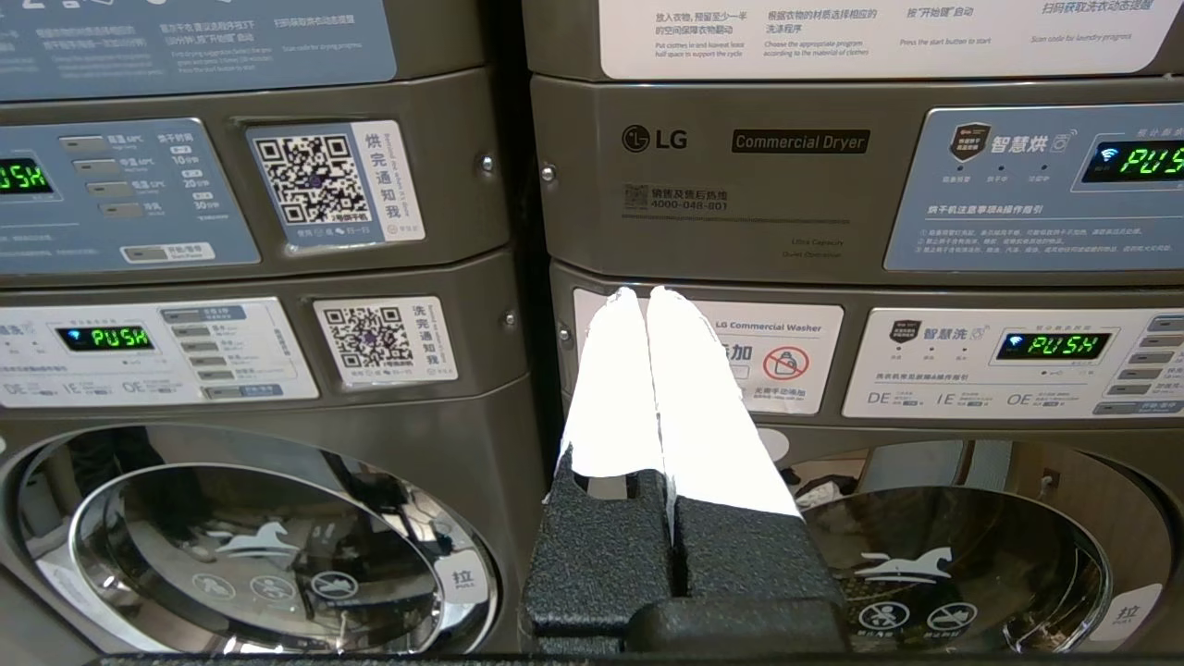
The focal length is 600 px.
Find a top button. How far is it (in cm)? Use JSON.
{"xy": [80, 144], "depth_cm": 38.3}
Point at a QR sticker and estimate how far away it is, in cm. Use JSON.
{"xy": [310, 165], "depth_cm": 40.2}
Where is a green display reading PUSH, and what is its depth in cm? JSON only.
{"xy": [104, 339], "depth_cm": 48.6}
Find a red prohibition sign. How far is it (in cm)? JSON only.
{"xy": [787, 362], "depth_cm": 46.4}
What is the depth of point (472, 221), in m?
0.444
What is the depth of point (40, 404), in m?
0.532
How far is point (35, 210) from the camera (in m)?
0.411
